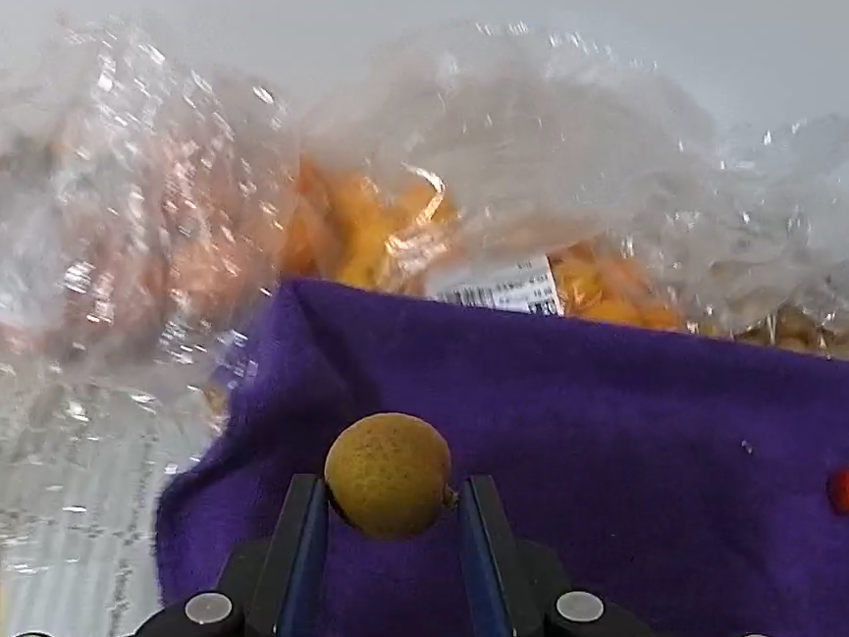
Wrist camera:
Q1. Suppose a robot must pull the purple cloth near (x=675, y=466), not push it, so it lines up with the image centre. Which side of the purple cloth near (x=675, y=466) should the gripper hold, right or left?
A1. left

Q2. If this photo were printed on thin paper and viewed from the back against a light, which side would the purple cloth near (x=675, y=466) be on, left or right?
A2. left

